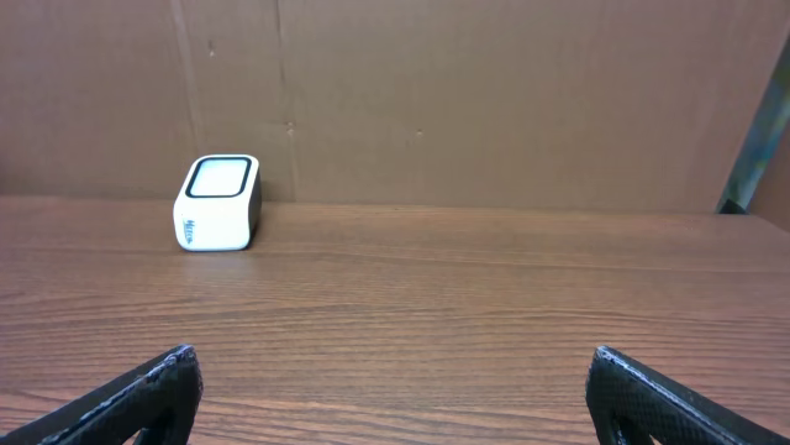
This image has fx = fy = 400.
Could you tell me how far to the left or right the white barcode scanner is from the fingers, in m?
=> Left: 0.214 m
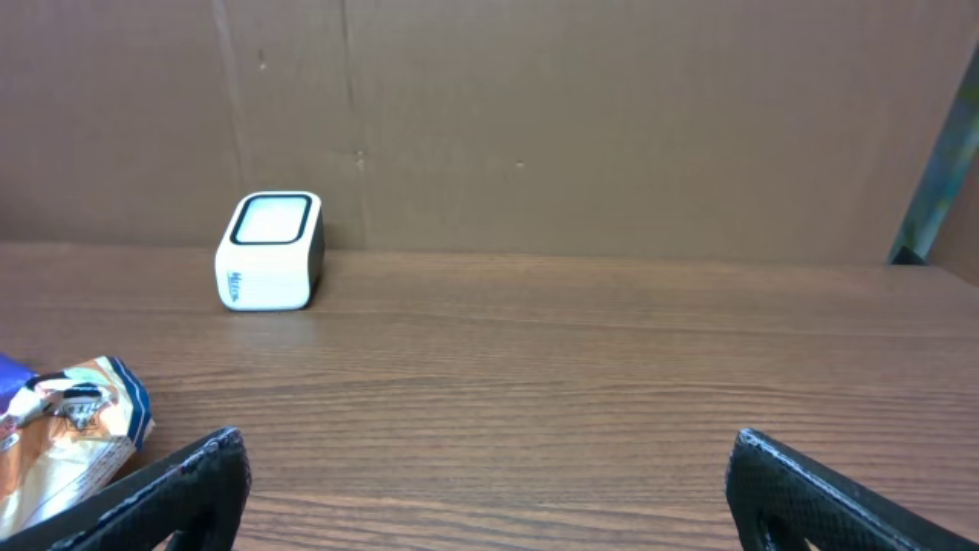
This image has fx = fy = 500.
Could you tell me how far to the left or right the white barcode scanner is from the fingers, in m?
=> Left: 0.214 m
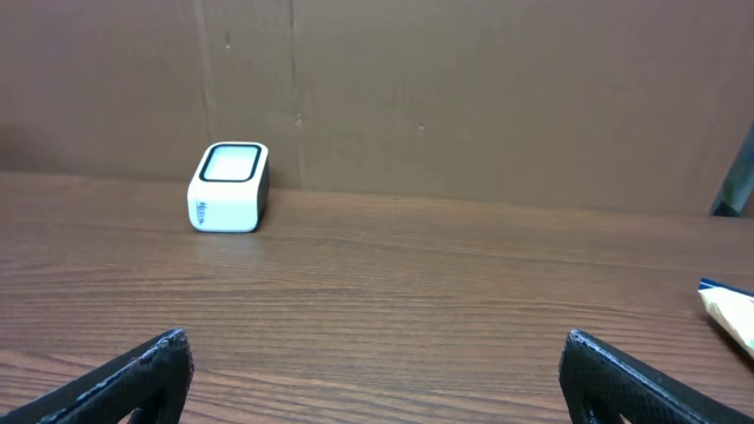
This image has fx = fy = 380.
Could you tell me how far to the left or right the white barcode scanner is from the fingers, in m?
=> Left: 0.187 m
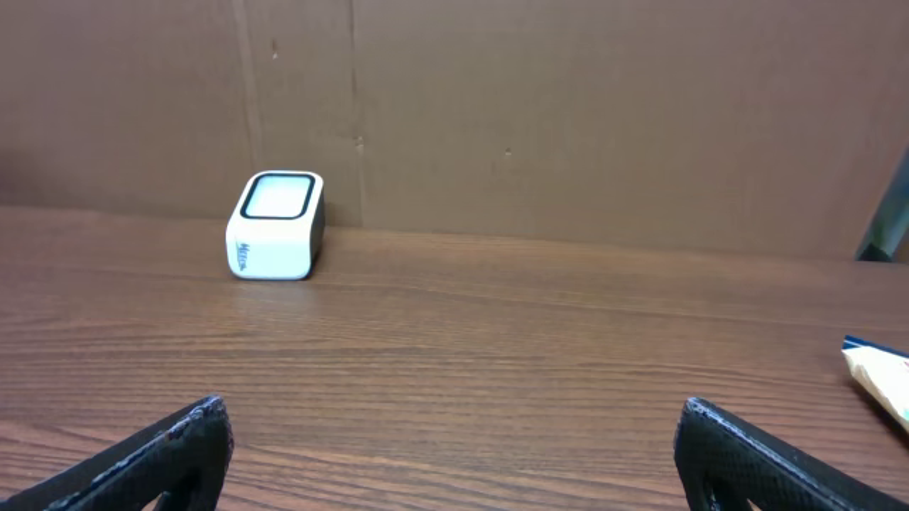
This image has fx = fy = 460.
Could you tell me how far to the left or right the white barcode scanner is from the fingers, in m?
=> Left: 0.187 m
